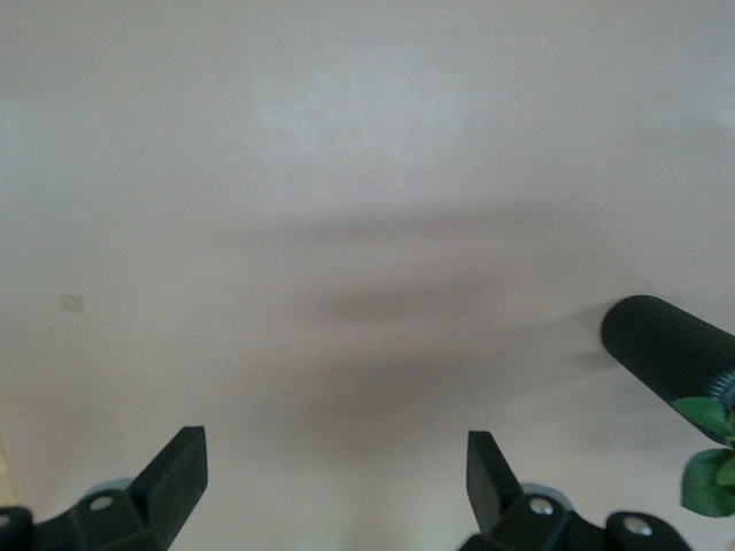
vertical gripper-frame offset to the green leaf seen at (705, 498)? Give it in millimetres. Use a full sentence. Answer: The gripper's vertical error to the green leaf seen at (705, 498), expressed in its own frame, is 136 mm down.
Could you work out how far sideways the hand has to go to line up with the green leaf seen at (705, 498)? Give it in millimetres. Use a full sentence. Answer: To line the gripper up with the green leaf seen at (705, 498), it needs to move 277 mm right.
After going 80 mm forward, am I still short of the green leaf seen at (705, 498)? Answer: yes
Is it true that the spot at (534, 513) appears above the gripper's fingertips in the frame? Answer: No.
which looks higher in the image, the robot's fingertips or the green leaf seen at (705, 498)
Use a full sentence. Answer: In the image, the robot's fingertips appear higher than the green leaf seen at (705, 498).
